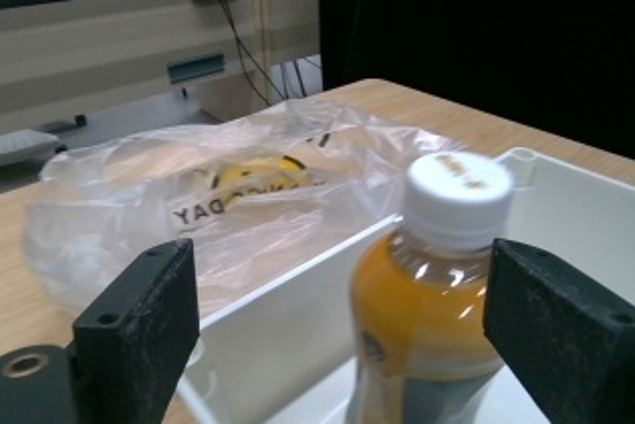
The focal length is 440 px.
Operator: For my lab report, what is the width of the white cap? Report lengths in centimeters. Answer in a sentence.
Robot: It measures about 2.8 cm.
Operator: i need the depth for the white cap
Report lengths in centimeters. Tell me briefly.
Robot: 12.0 cm or so.
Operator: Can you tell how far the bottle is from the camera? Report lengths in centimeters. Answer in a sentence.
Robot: The camera is 13.3 cm from the bottle.
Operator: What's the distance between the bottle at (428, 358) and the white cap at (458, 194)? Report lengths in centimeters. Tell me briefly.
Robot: approx 5.0 cm
